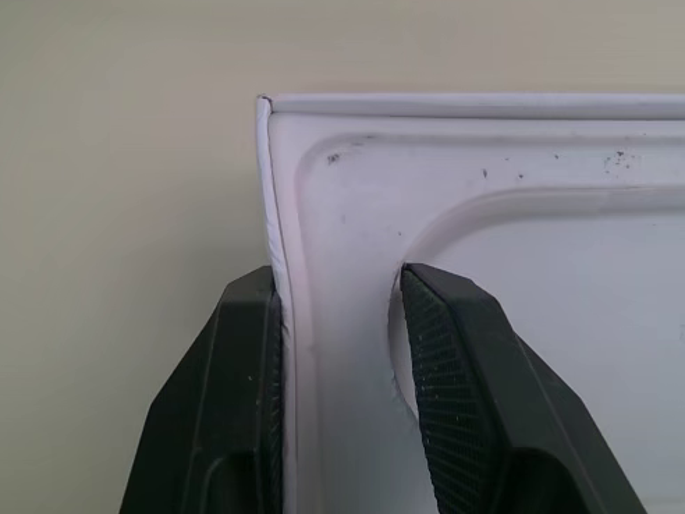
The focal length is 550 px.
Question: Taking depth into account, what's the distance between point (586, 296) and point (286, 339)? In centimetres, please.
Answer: approx. 6.6 cm

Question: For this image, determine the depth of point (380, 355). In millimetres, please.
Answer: approx. 94 mm

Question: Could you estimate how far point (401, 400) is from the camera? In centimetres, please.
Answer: approx. 9.2 cm

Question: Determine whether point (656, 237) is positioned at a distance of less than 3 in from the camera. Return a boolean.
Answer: false

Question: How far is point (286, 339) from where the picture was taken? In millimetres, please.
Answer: approx. 87 mm

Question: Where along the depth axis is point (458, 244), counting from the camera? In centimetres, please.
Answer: approx. 11.5 cm

